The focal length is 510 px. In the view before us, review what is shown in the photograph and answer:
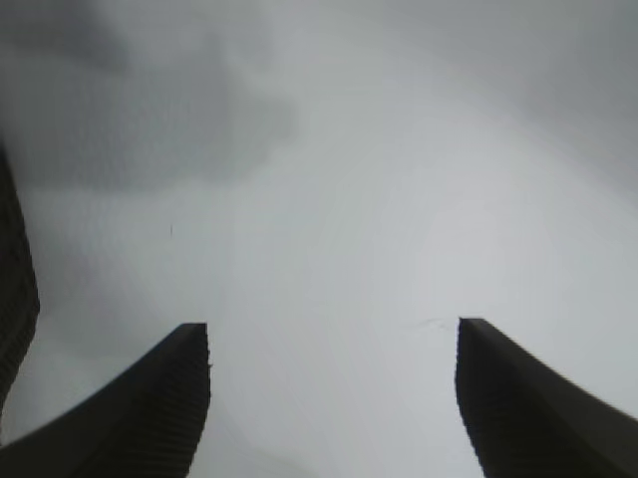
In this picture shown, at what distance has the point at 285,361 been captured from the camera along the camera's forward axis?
322 mm

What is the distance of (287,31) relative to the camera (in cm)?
27.9

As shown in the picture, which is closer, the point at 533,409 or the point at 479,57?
the point at 533,409

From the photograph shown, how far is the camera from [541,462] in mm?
78

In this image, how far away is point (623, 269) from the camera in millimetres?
320

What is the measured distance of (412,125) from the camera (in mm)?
293

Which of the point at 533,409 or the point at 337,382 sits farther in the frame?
the point at 337,382

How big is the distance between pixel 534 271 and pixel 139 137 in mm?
248

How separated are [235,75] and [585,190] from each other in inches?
8.48

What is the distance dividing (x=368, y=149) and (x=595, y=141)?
0.437 feet

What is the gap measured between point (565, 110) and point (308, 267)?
0.573 feet

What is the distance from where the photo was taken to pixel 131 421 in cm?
8.1

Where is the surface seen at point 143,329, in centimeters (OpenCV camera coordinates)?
(-10.9, 6.1, 31.2)

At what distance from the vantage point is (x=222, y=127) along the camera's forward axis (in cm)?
28.8

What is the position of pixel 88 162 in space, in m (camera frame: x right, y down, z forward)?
(-0.131, -0.037, 0.289)

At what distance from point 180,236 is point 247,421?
0.128 meters

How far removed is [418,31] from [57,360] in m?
0.287

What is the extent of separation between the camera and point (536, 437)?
0.080 m

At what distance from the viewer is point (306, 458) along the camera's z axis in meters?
0.337

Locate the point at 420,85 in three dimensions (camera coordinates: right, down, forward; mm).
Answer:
(55, -81, 289)
